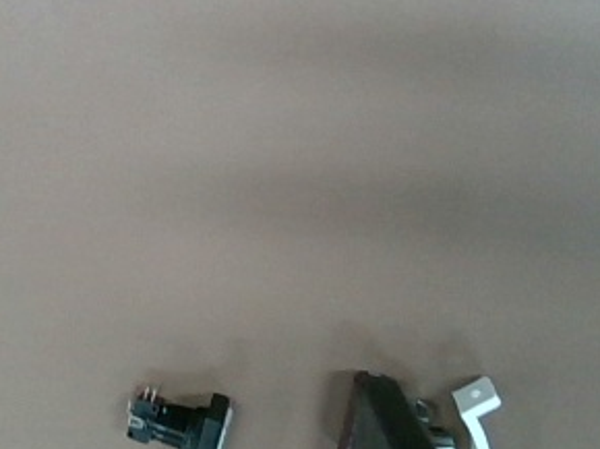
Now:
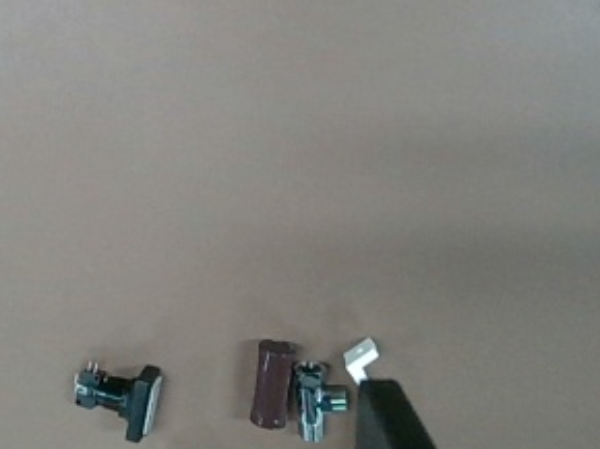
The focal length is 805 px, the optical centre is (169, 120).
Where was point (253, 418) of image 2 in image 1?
out of view
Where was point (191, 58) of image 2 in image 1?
[294, 29]
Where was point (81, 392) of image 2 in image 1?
[136, 424]
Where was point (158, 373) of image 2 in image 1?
[228, 404]
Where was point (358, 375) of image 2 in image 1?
[471, 423]
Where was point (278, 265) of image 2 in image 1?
[382, 286]
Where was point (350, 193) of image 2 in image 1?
[480, 204]
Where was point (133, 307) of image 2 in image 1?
[202, 327]
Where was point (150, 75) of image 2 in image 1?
[240, 47]
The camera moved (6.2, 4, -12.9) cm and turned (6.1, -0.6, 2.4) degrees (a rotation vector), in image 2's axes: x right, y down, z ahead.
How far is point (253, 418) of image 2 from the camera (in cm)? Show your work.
In image 1: out of view, so can't triangulate
Depth ≈ 61.1 cm
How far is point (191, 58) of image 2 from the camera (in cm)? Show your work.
In image 1: (294, 29)
Lens distortion: small
With the camera's turn undone = (294, 29) rotated by (-6.1, 0.6, -2.4) degrees = (300, 110)
Shift in x = 300 - 191 = 109 px
Pixels from centre = 300 - 169 = 131 px
Depth = (focal length · move right - pixels from centre · move ahead) / shift = (805 · 6.2 - 131 · (-12.9)) / 109 = (4991 - (-1689.9)) / 109 = 6680.9 / 109 = 61.3 cm
